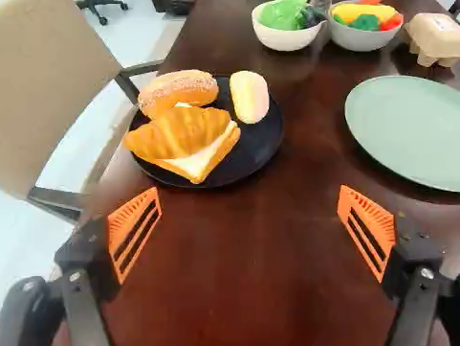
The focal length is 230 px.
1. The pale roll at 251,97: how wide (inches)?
Close to 2.4 in.
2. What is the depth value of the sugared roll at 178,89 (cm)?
About 37.2 cm.
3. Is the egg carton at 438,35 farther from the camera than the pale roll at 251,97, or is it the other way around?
That's the egg carton.
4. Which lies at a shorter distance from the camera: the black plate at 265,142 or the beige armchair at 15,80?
That's the black plate.
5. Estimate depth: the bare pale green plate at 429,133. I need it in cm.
37.3 cm.
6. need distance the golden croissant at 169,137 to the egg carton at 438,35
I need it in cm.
That's roughly 56.9 cm.
